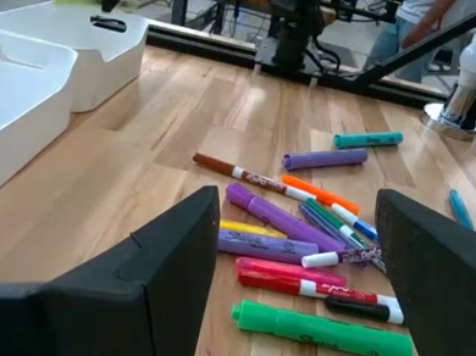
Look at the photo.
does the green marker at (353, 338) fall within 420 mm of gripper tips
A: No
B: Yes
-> B
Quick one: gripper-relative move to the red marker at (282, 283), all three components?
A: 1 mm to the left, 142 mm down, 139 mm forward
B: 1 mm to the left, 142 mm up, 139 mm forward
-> A
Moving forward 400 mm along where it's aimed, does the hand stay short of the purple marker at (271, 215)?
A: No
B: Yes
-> A
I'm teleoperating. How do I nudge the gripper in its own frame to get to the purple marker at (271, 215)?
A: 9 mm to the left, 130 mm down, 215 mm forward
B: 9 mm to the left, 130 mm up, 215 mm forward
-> A
